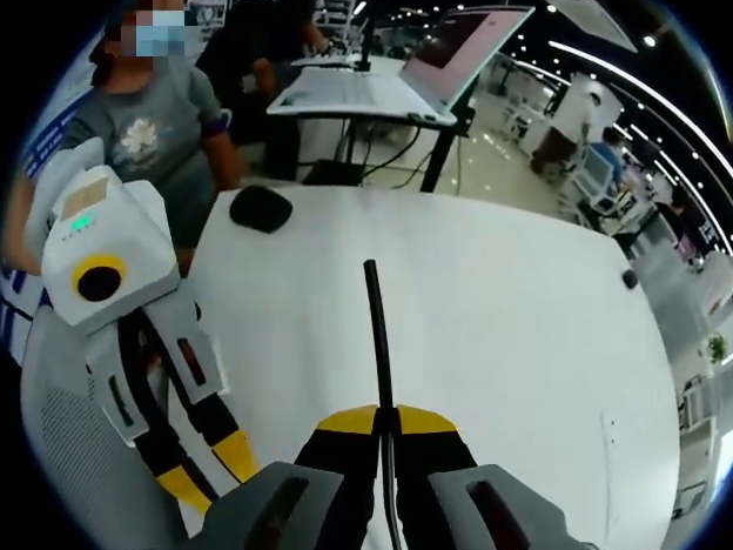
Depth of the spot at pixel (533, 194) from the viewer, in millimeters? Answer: Depth: 2187 millimeters.
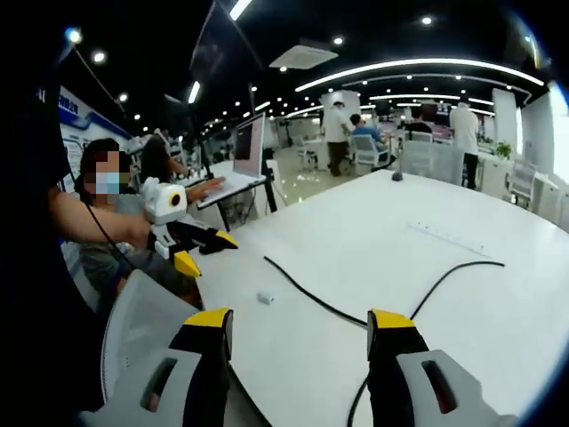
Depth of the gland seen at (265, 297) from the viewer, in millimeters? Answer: Depth: 357 millimeters.
